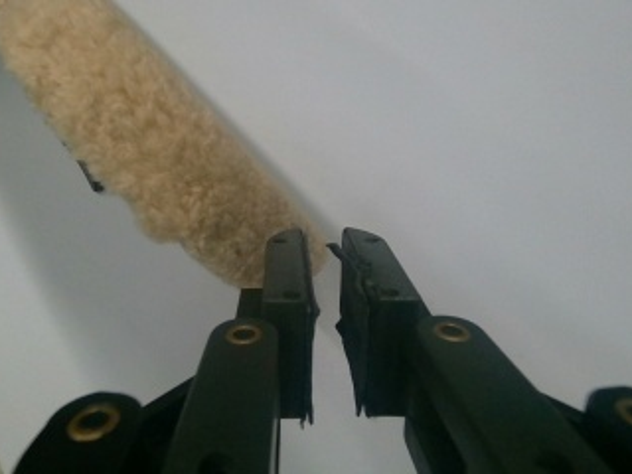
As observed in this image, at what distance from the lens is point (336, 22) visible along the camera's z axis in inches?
10.93

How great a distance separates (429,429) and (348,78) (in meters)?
0.223

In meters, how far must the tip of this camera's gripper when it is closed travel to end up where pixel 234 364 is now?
0.052

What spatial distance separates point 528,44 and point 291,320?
10.27 inches

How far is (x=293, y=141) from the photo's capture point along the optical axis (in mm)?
236

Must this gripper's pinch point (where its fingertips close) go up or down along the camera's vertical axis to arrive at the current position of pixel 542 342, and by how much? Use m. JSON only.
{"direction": "down", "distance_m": 0.038}

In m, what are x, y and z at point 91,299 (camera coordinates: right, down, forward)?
(-0.107, 0.030, 0.197)

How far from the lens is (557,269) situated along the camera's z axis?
0.200m

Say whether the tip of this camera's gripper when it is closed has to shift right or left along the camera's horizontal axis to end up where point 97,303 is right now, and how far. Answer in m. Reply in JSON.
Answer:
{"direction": "left", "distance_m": 0.104}

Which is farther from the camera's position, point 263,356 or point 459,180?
point 459,180

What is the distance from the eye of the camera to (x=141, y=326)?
0.190 metres

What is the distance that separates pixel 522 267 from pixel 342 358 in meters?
0.092

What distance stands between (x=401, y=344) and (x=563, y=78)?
237 millimetres

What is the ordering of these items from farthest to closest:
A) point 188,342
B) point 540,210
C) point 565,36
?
point 565,36 → point 540,210 → point 188,342

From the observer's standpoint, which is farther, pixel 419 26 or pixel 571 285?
pixel 419 26

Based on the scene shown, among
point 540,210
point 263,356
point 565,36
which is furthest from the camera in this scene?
point 565,36

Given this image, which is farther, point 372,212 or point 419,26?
point 419,26

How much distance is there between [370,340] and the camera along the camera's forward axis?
0.081 metres

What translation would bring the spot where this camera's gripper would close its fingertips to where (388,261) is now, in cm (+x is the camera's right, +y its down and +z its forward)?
(1.5, -0.1, -1.8)

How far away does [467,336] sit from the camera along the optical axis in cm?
7.4

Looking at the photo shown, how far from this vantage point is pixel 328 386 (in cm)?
17.7

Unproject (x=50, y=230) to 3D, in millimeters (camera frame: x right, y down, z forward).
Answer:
(-139, -4, 214)

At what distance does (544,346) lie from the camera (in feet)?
0.606

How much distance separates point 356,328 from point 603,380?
0.144 meters

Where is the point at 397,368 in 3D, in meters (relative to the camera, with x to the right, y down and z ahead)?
(0.015, 0.025, 0.082)

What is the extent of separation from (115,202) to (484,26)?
9.58 inches

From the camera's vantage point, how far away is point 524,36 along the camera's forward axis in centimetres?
26.7
